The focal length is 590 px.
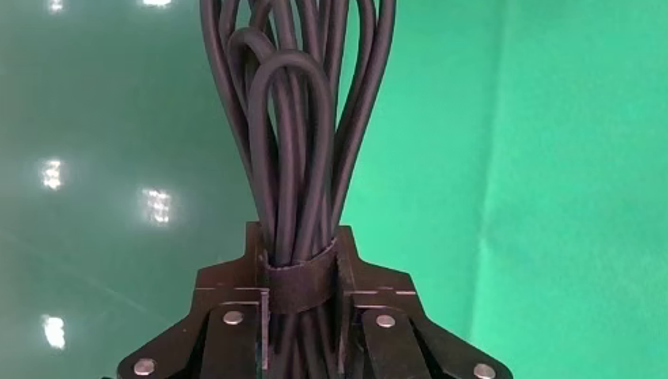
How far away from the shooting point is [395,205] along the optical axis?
14.79 inches

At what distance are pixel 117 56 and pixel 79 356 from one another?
1.159 ft

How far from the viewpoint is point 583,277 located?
1.037 ft

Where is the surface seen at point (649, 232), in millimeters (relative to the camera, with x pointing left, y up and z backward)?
(-148, -21, -296)

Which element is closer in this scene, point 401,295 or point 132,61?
point 401,295

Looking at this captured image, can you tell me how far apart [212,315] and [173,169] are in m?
0.40

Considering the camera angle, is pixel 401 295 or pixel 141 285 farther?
pixel 141 285

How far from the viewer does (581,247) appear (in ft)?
1.03

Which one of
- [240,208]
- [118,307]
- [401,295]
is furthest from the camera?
[118,307]

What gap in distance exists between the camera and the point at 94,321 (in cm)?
62.0

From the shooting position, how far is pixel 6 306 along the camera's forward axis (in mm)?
766

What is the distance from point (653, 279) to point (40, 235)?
0.63m

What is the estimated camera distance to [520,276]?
13.16 inches

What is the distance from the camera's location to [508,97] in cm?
32.8

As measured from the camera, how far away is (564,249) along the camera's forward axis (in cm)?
32.0

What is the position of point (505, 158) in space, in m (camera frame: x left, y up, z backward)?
(-0.091, 0.016, -0.332)

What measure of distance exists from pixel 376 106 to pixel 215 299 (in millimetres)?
262

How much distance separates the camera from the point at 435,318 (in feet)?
1.21

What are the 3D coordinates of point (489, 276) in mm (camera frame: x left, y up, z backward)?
(-87, -50, -345)

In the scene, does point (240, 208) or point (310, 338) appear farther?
point (240, 208)

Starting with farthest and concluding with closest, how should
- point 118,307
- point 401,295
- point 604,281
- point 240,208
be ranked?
point 118,307, point 240,208, point 604,281, point 401,295

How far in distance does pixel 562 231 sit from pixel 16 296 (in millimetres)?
697

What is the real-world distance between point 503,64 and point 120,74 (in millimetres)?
352
